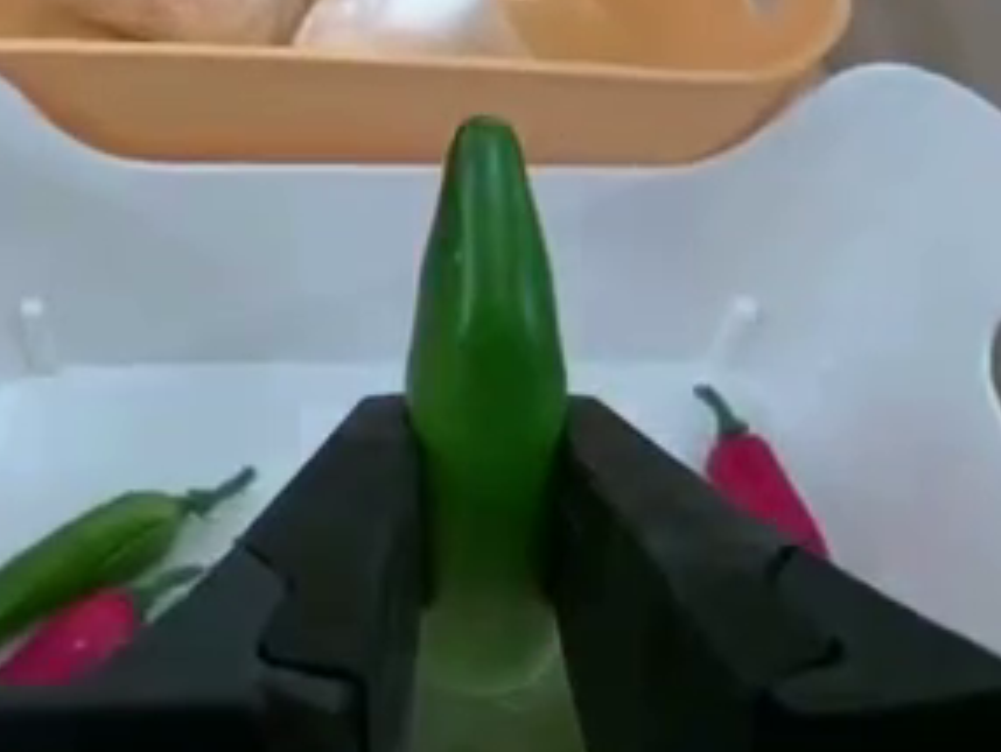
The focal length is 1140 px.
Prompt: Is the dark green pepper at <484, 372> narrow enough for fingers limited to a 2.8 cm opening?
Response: yep

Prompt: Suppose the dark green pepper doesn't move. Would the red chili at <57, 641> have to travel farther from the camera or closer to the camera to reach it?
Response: closer

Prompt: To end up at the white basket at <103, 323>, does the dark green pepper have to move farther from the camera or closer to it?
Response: farther

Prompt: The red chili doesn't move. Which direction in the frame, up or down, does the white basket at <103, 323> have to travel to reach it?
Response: down

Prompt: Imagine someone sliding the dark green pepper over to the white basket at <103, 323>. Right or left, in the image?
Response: left

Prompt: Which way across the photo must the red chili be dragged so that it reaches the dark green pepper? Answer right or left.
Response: right

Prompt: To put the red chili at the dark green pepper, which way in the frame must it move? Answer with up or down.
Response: up

